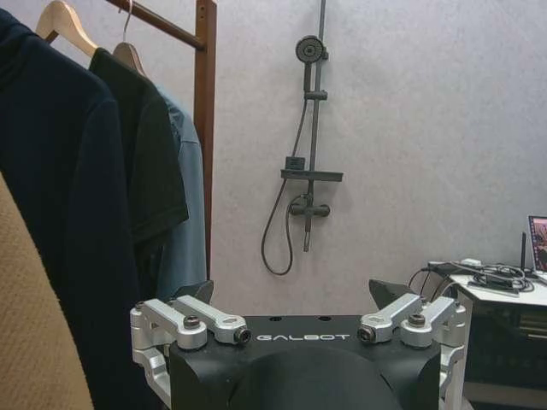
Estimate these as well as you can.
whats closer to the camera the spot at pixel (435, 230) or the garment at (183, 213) the garment at (183, 213)
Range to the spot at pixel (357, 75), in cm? about 153.7 cm
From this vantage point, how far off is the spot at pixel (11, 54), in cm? about 37.6 cm
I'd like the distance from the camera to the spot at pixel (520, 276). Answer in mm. about 1264 mm
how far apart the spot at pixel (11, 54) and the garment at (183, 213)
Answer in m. about 0.262 m
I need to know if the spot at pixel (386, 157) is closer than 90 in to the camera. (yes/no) yes
